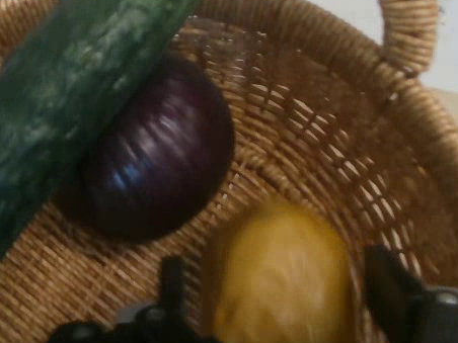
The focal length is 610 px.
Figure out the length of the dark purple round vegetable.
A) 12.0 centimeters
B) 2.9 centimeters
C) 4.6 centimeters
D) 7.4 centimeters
D) 7.4 centimeters
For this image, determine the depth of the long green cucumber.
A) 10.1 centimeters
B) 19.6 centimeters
B) 19.6 centimeters
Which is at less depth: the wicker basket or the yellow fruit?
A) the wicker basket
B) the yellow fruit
B) the yellow fruit
